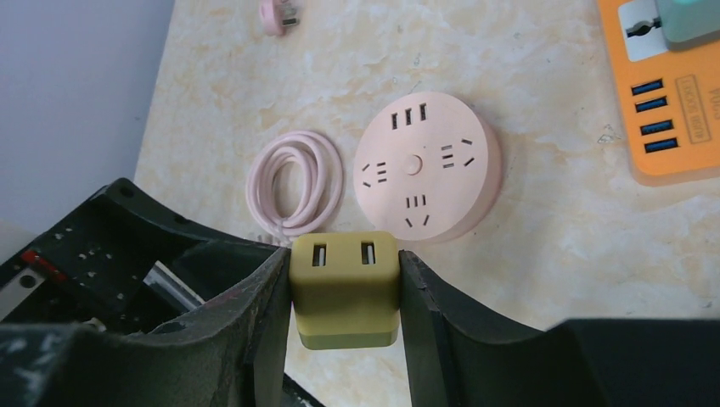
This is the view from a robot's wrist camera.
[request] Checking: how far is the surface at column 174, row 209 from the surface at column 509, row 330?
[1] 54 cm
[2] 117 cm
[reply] [1]
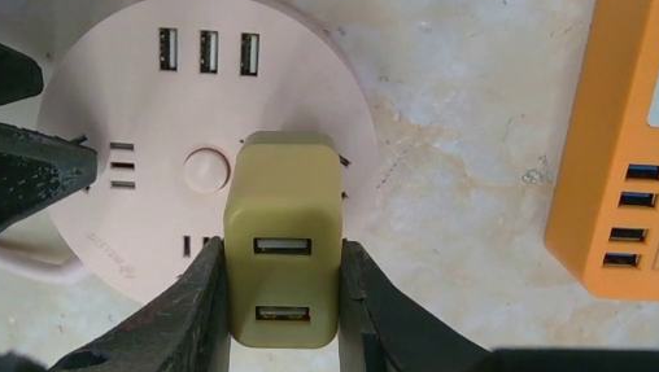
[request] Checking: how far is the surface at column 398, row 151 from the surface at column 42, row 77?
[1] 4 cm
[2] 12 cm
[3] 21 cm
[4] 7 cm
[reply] [2]
